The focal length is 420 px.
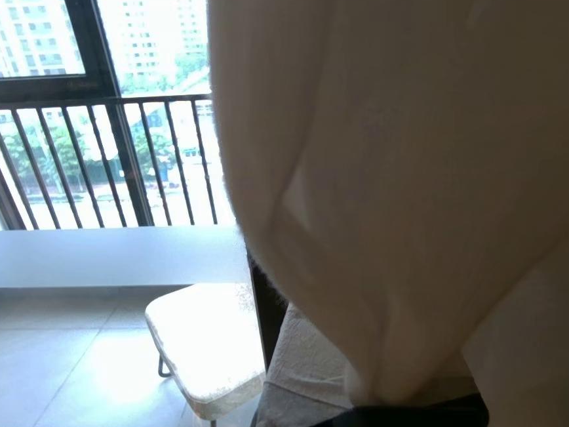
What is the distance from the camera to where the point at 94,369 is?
185.2 centimetres

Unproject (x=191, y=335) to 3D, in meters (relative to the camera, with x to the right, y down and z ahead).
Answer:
(-0.307, 0.410, 1.442)

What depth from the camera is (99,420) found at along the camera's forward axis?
5.369 ft

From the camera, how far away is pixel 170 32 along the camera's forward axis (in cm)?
174.0

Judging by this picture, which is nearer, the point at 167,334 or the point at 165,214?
the point at 167,334

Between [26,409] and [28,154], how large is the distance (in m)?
1.106

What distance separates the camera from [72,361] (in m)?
1.914

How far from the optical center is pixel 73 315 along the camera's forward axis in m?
2.161

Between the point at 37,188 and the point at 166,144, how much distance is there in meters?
0.726

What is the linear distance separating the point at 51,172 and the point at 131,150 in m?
0.434

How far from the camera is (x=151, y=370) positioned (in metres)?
1.808

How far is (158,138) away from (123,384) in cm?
103.8

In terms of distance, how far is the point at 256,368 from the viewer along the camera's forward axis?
1.282m

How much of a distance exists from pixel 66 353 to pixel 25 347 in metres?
0.230

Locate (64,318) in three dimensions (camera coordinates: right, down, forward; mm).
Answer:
(-1063, 513, 2150)

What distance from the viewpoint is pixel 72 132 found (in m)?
1.984

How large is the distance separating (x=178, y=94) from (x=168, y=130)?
169mm

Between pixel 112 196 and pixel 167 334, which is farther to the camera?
pixel 112 196

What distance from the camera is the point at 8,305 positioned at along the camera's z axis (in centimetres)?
229.1

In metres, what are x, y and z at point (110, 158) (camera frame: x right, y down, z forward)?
(-0.790, -0.249, 2.022)
